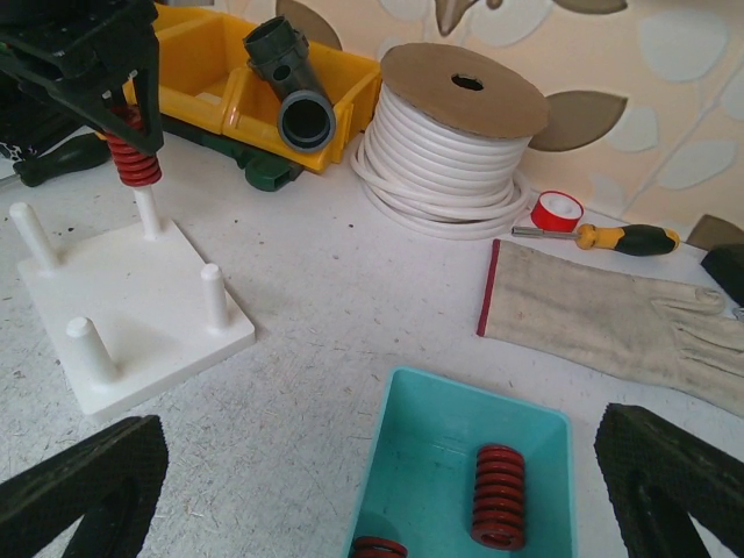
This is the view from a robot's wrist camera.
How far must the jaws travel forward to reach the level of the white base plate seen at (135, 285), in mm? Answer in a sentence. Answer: The approach-axis offset between the TCP and the white base plate seen at (135, 285) is 233 millimeters.
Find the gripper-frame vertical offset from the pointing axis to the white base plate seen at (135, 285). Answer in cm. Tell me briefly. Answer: Move the gripper 9.0 centimeters down.
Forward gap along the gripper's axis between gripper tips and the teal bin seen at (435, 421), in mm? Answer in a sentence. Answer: Measured along the approach axis, the fingertips are short of the teal bin seen at (435, 421) by 148 millimeters.
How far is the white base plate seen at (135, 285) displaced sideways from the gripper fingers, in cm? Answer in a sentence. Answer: Centering the tool tip on the white base plate seen at (135, 285) calls for a sideways translation of 18.6 centimeters to the left.
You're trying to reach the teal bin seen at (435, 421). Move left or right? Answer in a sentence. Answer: To bring the tool in line with the teal bin seen at (435, 421), nudge it right.
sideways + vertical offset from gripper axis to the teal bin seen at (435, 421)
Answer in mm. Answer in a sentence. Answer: The gripper should go 39 millimeters to the right and 141 millimeters down.
